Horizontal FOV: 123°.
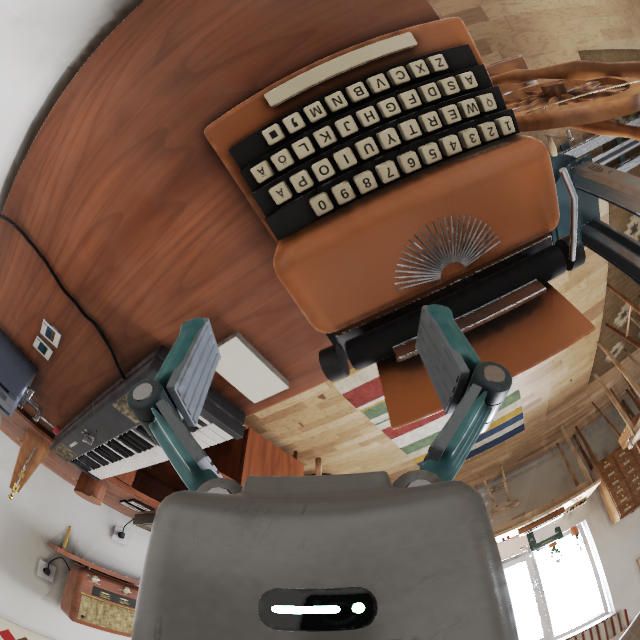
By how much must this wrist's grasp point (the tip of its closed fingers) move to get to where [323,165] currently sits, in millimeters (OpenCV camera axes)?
(5, -143, 104)

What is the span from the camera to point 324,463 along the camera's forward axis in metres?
2.06

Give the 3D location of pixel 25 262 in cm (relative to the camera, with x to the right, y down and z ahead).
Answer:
(-50.7, -9.9, 32.5)

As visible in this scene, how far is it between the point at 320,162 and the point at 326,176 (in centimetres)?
1.4

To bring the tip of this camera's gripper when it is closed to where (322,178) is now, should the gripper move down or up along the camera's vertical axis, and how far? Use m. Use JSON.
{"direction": "up", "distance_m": 0.133}

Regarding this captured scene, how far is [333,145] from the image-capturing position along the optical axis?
24.8 cm

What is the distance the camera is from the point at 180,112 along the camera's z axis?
0.25m

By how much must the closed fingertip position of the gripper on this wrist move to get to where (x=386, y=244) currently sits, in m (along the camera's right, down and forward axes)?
(0.060, -0.071, 0.113)

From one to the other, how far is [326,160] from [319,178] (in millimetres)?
18

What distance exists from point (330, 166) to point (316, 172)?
14mm

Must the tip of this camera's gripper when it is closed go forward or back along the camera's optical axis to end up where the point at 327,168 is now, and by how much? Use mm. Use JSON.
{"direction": "forward", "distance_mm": 106}

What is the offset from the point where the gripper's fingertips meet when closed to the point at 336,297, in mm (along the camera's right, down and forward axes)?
(17, -27, 143)

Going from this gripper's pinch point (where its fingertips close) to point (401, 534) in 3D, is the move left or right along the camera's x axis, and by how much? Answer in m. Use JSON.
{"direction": "right", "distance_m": 0.016}

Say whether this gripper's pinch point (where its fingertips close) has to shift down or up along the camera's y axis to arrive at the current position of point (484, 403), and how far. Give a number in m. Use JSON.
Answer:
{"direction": "down", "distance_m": 0.023}

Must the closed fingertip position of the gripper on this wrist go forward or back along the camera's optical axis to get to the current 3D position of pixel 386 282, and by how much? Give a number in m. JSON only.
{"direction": "forward", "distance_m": 0.135}

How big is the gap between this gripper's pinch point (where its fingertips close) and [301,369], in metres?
0.34

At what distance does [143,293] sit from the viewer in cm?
37.5

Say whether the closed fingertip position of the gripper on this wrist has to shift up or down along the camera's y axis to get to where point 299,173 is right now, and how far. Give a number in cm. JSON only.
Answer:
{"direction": "up", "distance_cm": 13.7}

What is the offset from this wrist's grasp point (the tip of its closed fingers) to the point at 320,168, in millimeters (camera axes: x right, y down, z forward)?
(2, -141, 106)

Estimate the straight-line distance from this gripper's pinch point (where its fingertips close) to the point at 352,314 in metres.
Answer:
0.16
